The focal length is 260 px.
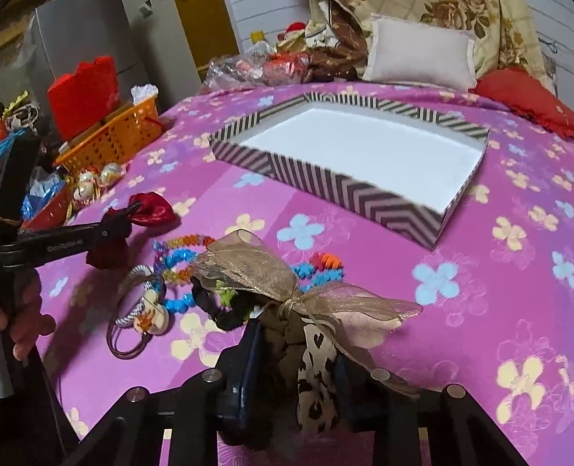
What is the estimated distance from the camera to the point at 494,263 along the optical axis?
150 millimetres

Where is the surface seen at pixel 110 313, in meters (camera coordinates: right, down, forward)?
(-0.169, 0.071, 0.191)

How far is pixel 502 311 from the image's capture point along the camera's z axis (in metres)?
0.122

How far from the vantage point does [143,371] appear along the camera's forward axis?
0.474 ft

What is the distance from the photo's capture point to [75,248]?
0.472ft

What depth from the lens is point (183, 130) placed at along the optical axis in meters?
0.581

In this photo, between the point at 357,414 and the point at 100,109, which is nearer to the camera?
the point at 357,414

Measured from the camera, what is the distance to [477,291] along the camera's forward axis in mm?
138

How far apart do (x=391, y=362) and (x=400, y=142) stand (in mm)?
280

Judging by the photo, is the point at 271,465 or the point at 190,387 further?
the point at 271,465

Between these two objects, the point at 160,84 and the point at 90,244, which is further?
the point at 160,84

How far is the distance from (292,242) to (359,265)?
5.8cm

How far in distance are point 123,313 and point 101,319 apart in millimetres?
31

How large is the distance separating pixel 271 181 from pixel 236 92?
0.718 m

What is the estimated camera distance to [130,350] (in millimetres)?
156

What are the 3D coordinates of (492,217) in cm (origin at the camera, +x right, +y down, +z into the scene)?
(19.2, -2.1, 18.3)

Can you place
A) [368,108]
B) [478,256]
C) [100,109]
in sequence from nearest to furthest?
[478,256] → [368,108] → [100,109]

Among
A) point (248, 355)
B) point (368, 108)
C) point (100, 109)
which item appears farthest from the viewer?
point (100, 109)

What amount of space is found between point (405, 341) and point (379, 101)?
35.1 centimetres

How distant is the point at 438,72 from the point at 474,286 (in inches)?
33.22

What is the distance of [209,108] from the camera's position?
2.258ft

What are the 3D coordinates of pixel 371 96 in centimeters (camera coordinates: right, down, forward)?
(17.7, -29.6, 46.8)

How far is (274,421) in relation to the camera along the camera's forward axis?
0.363 feet
